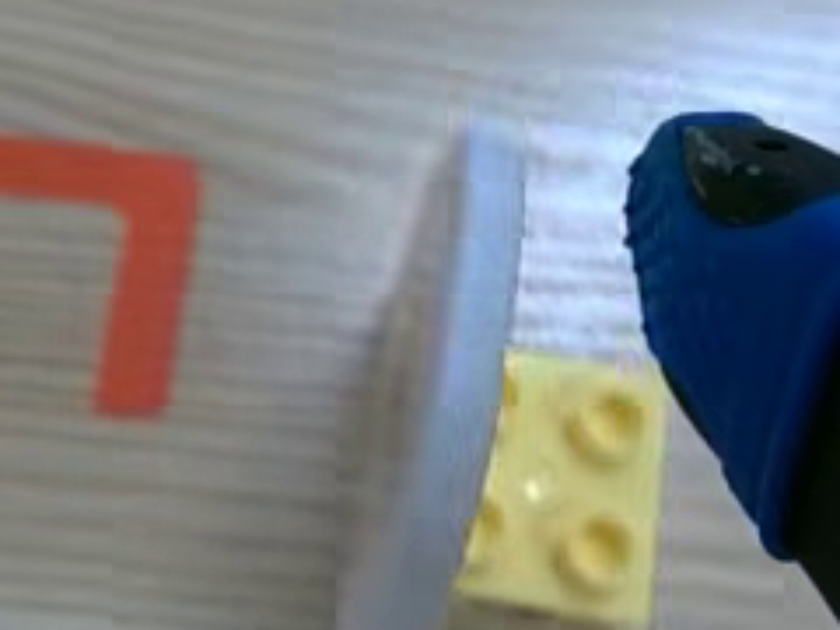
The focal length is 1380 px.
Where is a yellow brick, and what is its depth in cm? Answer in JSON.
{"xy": [565, 495], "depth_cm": 17.5}
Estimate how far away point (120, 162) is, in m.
0.209
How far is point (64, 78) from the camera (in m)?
0.214
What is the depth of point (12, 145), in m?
0.209
